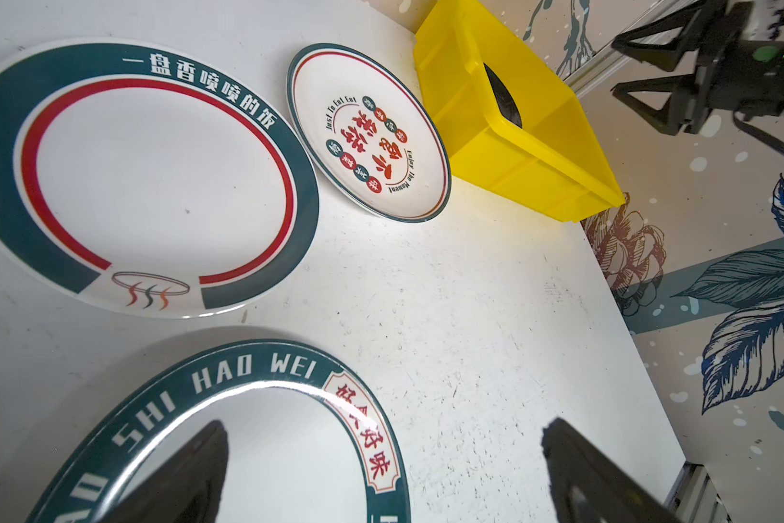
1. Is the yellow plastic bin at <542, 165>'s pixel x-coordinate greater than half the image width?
yes
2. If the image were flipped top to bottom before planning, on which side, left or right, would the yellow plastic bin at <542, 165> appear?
right
